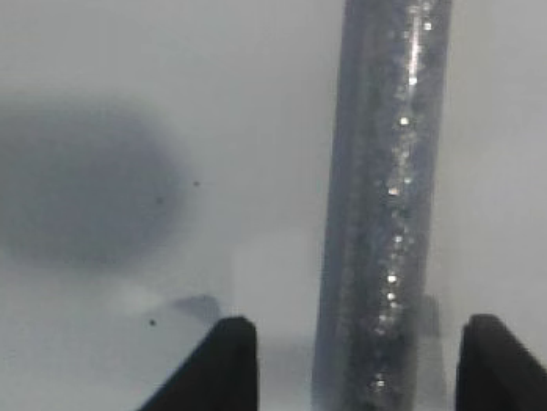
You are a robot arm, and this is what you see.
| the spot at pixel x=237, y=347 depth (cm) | 10.6 |
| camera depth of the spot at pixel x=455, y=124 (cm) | 13.2 |
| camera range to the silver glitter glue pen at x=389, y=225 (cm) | 12.9 |
